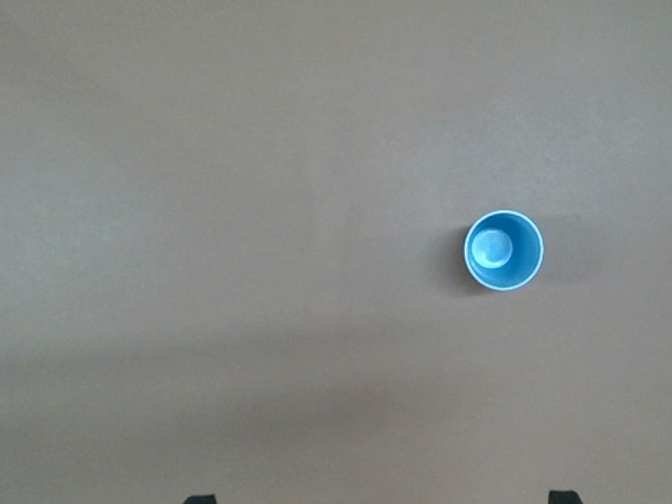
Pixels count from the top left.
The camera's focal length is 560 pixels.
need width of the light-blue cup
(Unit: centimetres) Probably around 8.7 cm.
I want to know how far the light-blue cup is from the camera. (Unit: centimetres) It's roughly 65.4 cm from the lens.
